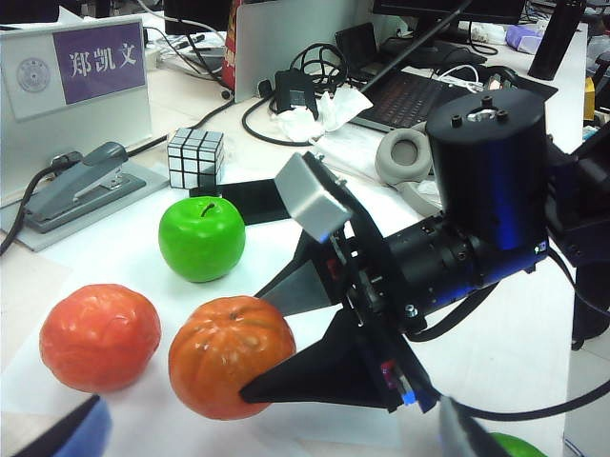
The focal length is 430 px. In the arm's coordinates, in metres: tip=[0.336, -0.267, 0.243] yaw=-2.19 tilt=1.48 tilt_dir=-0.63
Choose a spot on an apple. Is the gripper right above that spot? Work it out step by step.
Apple: pixel (202, 228)
Spot straight below the gripper: below the image
Gap right in the image: about -0.084 m
Gap up in the image: about 0.258 m
Image right, in the arm's axes = (cos(yaw), sin(yaw)) = (cos(-2.19), sin(-2.19)) = (-0.580, -0.814)
Image up, in the arm's axes = (-sin(yaw), cos(yaw)) = (0.814, -0.580)
Move = gap right * image right + gap up * image up = -0.084 * (-0.580, -0.814) + 0.258 * (0.814, -0.580) = (0.259, -0.081) m
New position = tip + move = (0.336, -0.267) + (0.259, -0.081) = (0.595, -0.348) m
Distance to move = sqrt(0.259^2 + (-0.081)^2) = 0.271 m
Lined up (within 0.02 m)? 0.271 >= 0.02, so no
